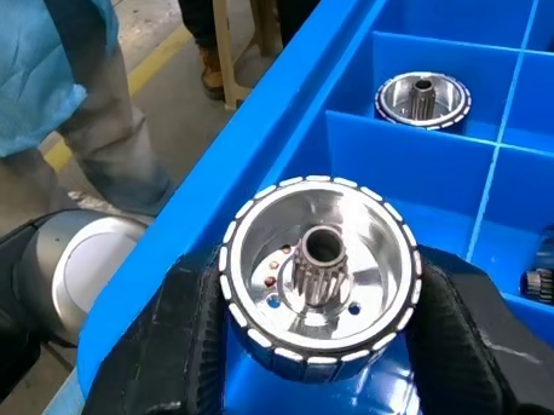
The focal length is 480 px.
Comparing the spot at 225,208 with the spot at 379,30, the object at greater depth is the spot at 379,30.
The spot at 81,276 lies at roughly 0.303m from the camera.
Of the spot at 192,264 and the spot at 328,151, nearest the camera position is the spot at 192,264.
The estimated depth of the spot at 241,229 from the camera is 0.089m.
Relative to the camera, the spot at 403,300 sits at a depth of 0.080m.
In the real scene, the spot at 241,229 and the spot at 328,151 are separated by 0.085m, point to point.
